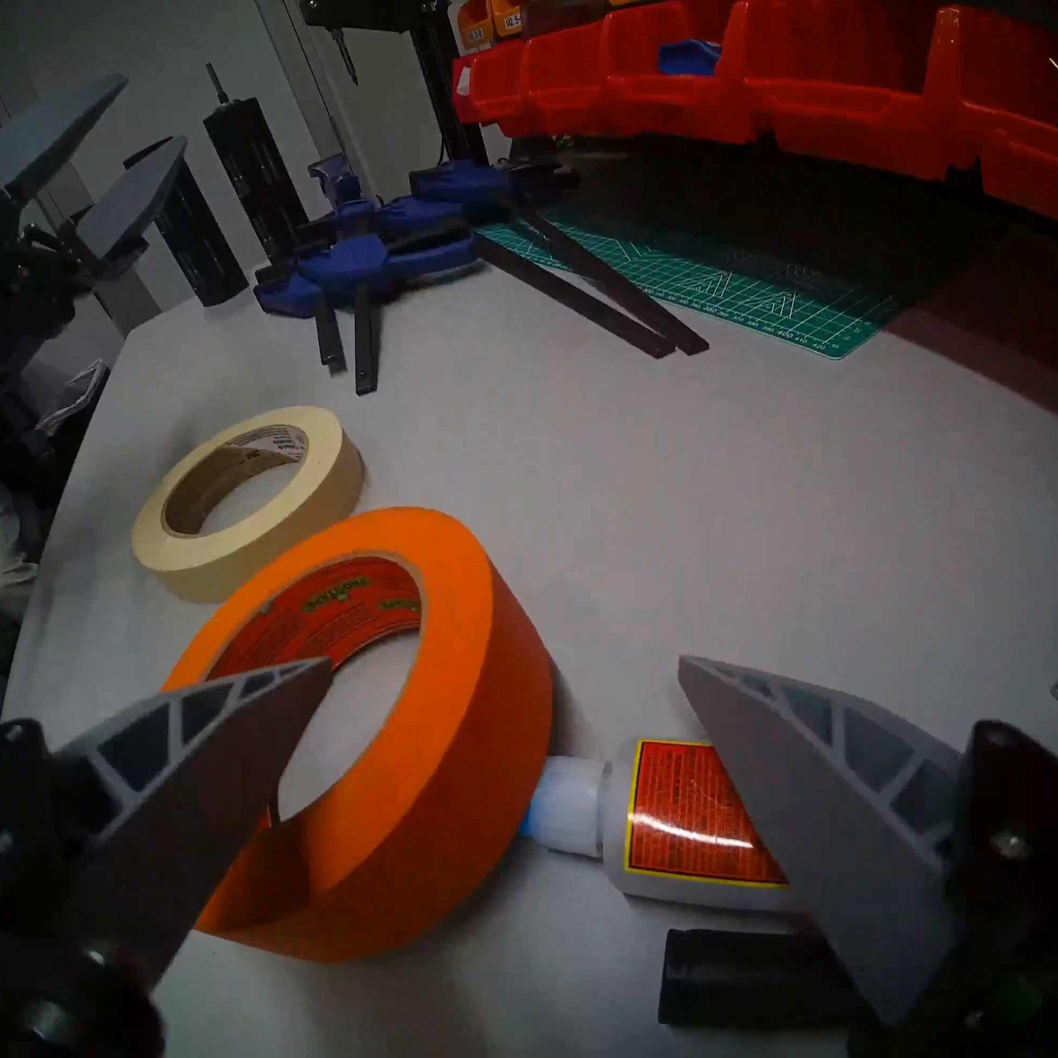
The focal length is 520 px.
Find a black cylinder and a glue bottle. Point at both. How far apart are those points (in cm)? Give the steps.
Black cylinder: pixel (189, 229), depth ≈ 53.9 cm
Glue bottle: pixel (658, 810), depth ≈ 10.5 cm
Gap in the image plane ≈ 56.6 cm
Depth gap = 53.9 - 10.5 = 43.4 cm
Total distance = sqrt(gap in the image plane^2 + depth gap^2) = sqrt(56.6^2 + 43.4^2) = 71.3 cm
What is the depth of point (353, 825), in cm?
8.8
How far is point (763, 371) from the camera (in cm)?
23.5
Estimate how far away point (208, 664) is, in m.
0.14
